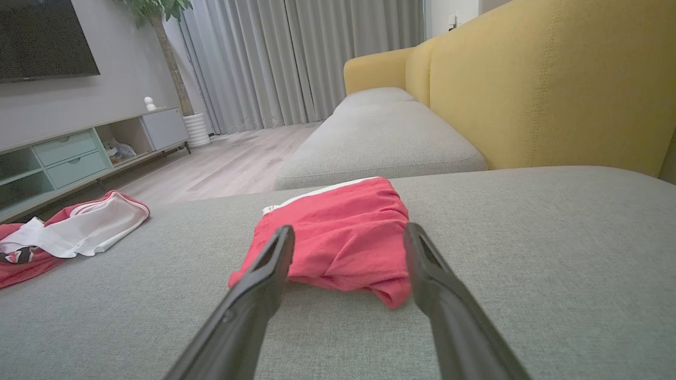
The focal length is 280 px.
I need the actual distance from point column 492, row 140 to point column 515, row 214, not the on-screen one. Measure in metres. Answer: Approximately 0.472 metres
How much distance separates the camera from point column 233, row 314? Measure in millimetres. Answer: Approximately 67 millimetres
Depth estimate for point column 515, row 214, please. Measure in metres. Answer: Approximately 0.311 metres
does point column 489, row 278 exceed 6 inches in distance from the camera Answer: Yep
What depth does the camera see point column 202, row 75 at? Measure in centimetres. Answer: Approximately 385.8 centimetres
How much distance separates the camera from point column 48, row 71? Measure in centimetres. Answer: Approximately 201.7 centimetres
